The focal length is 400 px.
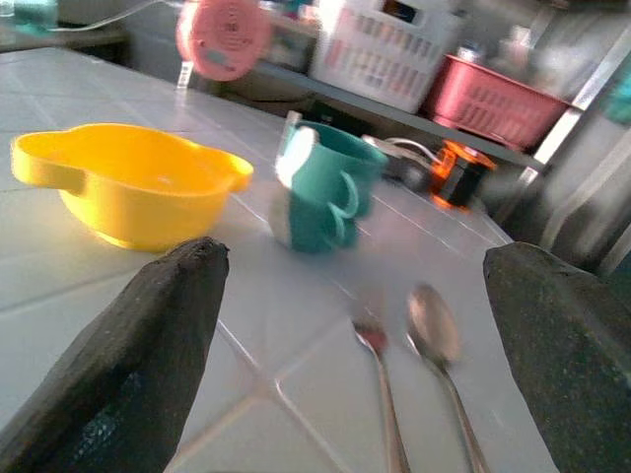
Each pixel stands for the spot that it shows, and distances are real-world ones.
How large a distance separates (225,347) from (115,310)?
16.3 cm

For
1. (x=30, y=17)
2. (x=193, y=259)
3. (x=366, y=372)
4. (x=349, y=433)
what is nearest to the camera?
(x=193, y=259)

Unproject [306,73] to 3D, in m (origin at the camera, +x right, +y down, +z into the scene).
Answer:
(-0.012, -0.293, 0.768)

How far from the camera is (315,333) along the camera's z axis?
0.829 feet

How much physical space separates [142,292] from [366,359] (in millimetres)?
203

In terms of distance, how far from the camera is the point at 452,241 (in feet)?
1.618

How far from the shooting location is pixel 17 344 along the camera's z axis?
0.586ft

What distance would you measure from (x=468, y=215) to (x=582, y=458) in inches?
23.80

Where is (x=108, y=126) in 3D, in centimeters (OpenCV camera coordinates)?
(-14.4, -7.0, 28.2)

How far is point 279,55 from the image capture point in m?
0.747

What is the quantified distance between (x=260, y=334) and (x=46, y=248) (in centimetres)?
13.8

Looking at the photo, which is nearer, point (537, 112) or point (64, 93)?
point (64, 93)

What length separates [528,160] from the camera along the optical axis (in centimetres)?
84.3

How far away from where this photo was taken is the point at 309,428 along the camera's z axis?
0.191 meters

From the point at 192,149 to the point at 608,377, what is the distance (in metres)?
0.300

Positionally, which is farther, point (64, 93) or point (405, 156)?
point (405, 156)

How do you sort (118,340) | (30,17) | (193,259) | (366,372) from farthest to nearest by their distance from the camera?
(30,17), (366,372), (193,259), (118,340)

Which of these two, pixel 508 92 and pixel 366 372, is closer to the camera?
pixel 366 372

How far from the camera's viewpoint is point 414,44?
28.35 inches

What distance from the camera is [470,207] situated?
63.4 cm

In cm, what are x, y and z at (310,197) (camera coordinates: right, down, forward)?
(-0.2, -2.1, 29.7)

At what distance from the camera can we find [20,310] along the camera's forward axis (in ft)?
0.639
